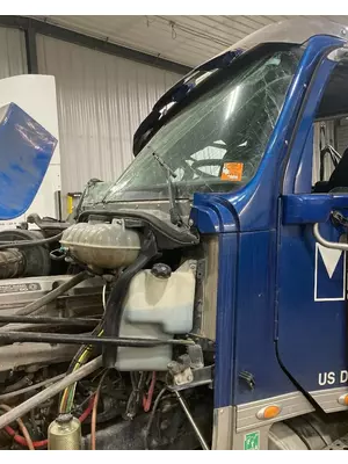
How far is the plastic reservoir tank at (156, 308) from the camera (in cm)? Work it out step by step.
Endpoints: (177, 268), (163, 371)
Physical size ≈ 35.9 cm
Size in pixels = √((177 - 163)² + (371 - 268)²) = 104 px
Focal length ≈ 510 px
Depth = focal length · physical size / size in pixels = 510 · 35.9 / 104 = 176.0 cm
